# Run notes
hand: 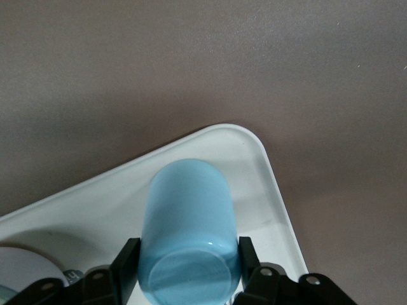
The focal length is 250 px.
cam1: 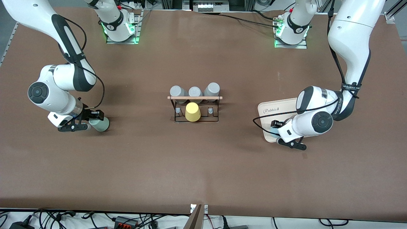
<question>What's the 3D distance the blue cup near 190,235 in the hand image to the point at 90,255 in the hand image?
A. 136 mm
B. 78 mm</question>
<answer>A</answer>
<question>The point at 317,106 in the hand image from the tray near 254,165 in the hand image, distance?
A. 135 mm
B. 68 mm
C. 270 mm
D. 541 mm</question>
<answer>B</answer>
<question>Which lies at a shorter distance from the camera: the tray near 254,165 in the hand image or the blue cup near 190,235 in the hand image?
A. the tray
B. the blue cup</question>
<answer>B</answer>
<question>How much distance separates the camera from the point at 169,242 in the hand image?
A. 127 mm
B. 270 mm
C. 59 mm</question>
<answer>A</answer>
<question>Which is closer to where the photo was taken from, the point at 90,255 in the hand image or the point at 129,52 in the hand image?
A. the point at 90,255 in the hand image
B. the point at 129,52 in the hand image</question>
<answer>B</answer>
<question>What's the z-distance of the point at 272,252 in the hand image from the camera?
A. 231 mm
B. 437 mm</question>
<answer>A</answer>
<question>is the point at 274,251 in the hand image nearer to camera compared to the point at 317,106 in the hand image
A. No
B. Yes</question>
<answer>A</answer>
